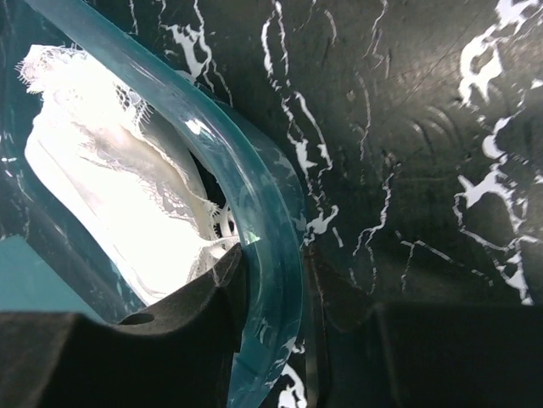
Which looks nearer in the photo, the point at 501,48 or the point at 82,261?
the point at 501,48

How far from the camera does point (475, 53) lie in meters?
0.15

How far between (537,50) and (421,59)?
0.144 ft

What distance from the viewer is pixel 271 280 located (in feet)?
0.44

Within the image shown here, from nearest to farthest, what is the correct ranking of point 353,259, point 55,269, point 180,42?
point 353,259 < point 180,42 < point 55,269

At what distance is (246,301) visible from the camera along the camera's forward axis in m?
0.13

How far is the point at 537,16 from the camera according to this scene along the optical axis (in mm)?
134

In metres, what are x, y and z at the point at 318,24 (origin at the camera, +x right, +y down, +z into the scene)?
(0.023, -0.088, 0.180)

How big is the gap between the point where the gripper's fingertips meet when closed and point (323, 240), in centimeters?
6.2

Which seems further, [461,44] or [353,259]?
[353,259]

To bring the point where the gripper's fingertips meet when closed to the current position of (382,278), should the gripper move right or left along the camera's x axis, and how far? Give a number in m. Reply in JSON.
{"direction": "right", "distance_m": 0.057}

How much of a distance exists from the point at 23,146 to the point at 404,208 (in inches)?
13.50

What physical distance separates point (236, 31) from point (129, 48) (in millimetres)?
72

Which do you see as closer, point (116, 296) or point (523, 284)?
point (523, 284)

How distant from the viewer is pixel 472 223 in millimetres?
162

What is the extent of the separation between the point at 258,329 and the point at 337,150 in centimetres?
9.9

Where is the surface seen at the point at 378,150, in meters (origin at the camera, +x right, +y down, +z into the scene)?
(0.053, -0.026, 0.178)

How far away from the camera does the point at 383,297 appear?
19.3 centimetres

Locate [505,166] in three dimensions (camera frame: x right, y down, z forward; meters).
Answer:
(0.100, -0.016, 0.150)

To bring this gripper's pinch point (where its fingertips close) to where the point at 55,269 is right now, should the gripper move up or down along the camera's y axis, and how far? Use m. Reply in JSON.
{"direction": "down", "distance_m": 0.045}

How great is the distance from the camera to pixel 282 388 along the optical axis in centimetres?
24.5

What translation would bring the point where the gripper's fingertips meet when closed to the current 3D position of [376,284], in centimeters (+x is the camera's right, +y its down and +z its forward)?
(5.5, 2.4, 4.4)

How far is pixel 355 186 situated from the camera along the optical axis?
18.8 cm

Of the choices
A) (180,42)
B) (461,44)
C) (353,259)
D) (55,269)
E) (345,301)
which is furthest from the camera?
(55,269)

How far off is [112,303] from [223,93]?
218 mm

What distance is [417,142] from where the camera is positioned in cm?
16.7

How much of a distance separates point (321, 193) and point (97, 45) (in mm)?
124
